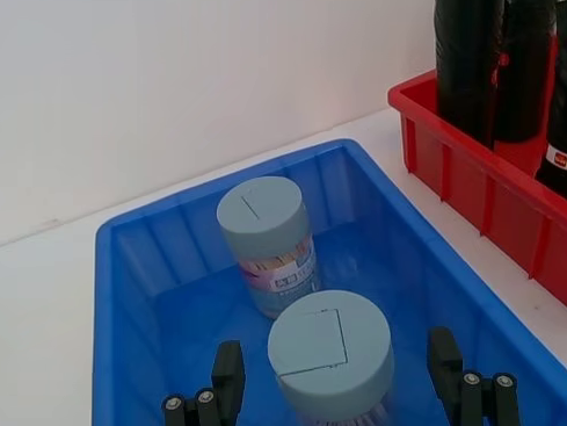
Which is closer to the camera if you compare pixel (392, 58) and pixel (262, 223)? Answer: pixel (262, 223)
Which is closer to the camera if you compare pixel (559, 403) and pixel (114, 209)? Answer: pixel (559, 403)
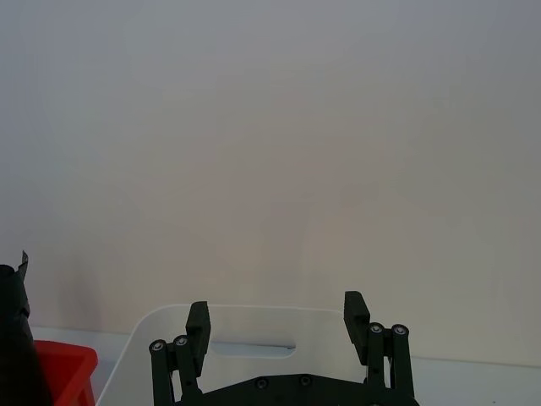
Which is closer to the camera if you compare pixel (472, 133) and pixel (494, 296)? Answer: pixel (472, 133)
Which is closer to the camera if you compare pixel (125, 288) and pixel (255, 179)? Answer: pixel (255, 179)
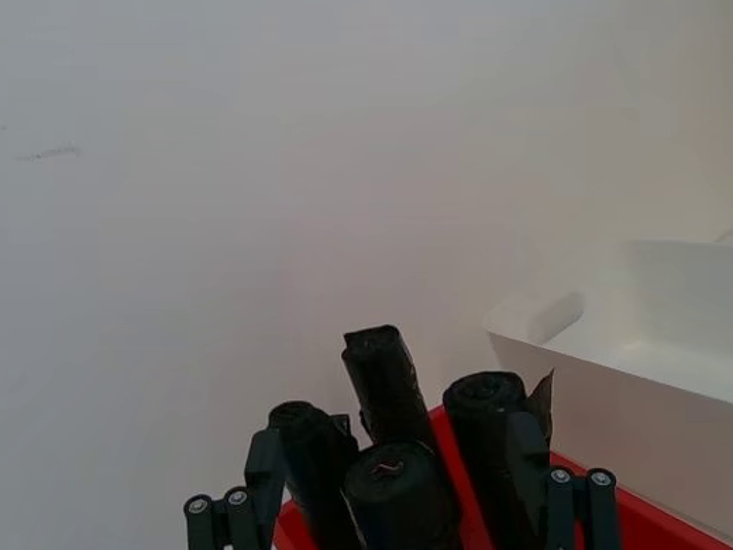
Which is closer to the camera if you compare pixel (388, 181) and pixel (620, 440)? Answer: pixel (620, 440)
